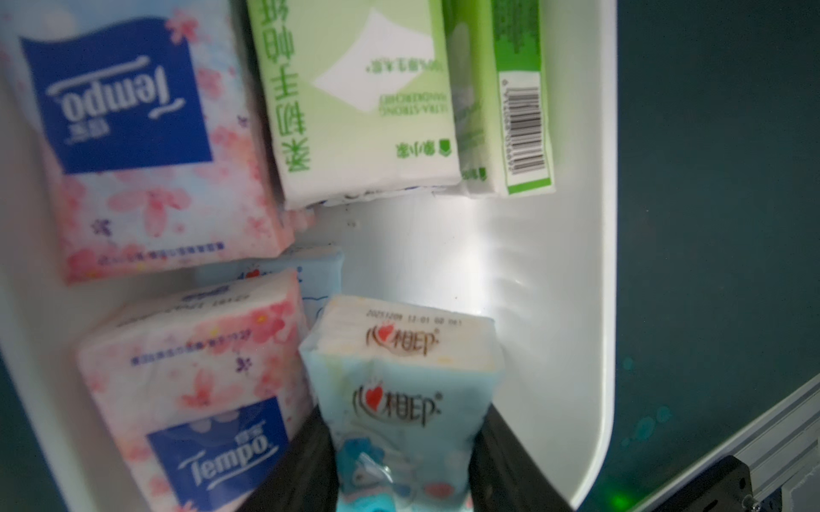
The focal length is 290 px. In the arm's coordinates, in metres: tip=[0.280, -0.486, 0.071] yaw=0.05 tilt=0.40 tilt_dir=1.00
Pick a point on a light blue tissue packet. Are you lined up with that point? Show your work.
Light blue tissue packet: at (399, 391)
Spot straight below the gripper: (407, 411)
Error right in the picture ≈ -0.008 m
Error up in the picture ≈ 0.024 m
Picture right, in the arm's axes = (cos(yaw), sin(yaw)) = (cos(0.05), sin(0.05)) = (0.999, 0.050)
Picture up, in the arm's axes = (-sin(yaw), cos(yaw)) = (-0.050, 0.999)
Move = error right * picture right + error up * picture up = -0.008 * (0.999, 0.050) + 0.024 * (-0.050, 0.999) = (-0.009, 0.024) m
New position = tip + move = (0.280, -0.486) + (-0.009, 0.024) = (0.271, -0.462) m
Distance to move = sqrt((-0.009)^2 + 0.024^2) = 0.026 m
Lined up (within 0.02 m)? 0.026 >= 0.02, so no
